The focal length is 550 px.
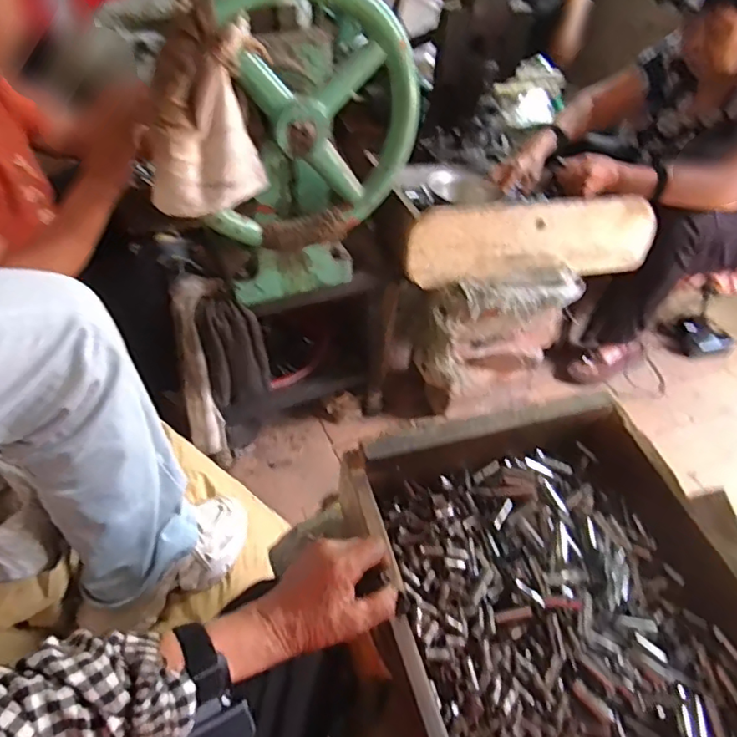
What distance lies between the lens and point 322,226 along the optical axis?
830mm

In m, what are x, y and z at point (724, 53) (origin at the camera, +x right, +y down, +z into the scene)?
(0.751, -0.666, 1.159)

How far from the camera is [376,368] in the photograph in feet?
3.974

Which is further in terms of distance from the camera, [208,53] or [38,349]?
[208,53]

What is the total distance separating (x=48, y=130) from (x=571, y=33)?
2.091 meters

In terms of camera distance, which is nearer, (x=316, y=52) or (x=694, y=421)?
(x=316, y=52)

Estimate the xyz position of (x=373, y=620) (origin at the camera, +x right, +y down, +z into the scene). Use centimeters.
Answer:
(0.4, 20.6, 44.8)

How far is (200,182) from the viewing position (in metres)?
0.695

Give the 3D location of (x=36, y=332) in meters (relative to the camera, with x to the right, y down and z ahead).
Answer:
(-0.272, -0.029, 0.449)

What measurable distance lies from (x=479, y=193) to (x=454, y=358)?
0.328 m

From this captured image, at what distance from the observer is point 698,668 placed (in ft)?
1.651

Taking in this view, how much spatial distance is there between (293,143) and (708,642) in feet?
2.353

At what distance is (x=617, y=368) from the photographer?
53.54 inches

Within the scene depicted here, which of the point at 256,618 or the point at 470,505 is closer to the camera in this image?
the point at 256,618

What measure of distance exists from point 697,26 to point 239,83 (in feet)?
3.589

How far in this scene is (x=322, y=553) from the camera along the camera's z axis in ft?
1.534

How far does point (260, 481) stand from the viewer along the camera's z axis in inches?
42.30

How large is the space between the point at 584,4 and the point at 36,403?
2.614 metres

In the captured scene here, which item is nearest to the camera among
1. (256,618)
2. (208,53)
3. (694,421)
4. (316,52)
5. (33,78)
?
(256,618)

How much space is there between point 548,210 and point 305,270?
1.484 feet

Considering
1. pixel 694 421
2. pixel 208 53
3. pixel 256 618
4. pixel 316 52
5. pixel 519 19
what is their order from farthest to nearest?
1. pixel 694 421
2. pixel 519 19
3. pixel 316 52
4. pixel 208 53
5. pixel 256 618

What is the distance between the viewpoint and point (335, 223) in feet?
2.734

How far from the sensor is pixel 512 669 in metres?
0.502
